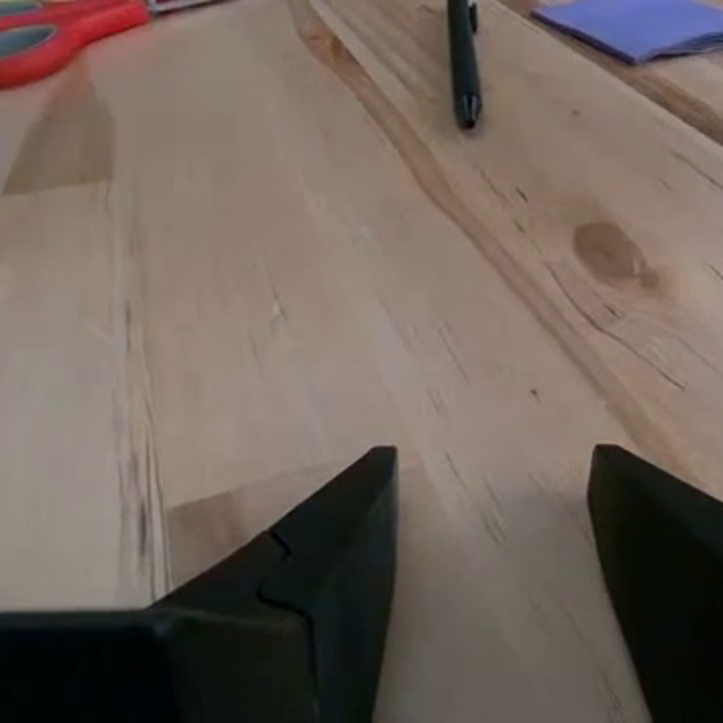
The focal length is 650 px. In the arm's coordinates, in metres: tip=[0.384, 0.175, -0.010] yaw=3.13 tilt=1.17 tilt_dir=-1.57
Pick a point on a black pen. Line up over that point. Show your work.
Black pen: pixel (464, 79)
Where the gripper would land: (507, 489)
Error right in the image ≈ -0.004 m
Error up in the image ≈ 0.169 m
Image right, in the arm's axes = (cos(yaw), sin(yaw)) = (cos(3.13), sin(3.13)) = (-1.000, 0.012)
Image up, in the arm's axes = (-sin(yaw), cos(yaw)) = (-0.012, -1.000)
Move = error right × image right + error up × image up = -0.004 × (-1.000, 0.012) + 0.169 × (-0.012, -1.000) = (0.002, -0.169) m
Target = tip + move = (0.384, 0.175) + (0.002, -0.169) = (0.386, 0.006) m
Distance to move = √(0.002² + (-0.169)²) = 0.169 m
Already lined up (within 0.02 m)? 0.169 ≥ 0.02, so no
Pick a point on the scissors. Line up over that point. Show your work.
Scissors: pixel (5, 43)
Where the gripper would land: (507, 489)
Error right in the image ≈ -0.184 m
Error up in the image ≈ 0.204 m
Image right, in the arm's axes = (cos(yaw), sin(yaw)) = (cos(3.13), sin(3.13)) = (-1.000, 0.012)
Image up, in the arm's axes = (-sin(yaw), cos(yaw)) = (-0.012, -1.000)
Move = error right × image right + error up × image up = -0.184 × (-1.000, 0.012) + 0.204 × (-0.012, -1.000) = (0.182, -0.206) m
Target = tip + move = (0.384, 0.175) + (0.182, -0.206) = (0.566, -0.031) m
Distance to move = √(0.182² + (-0.206)²) = 0.275 m
Already lined up (within 0.02 m)? 0.275 ≥ 0.02, so no
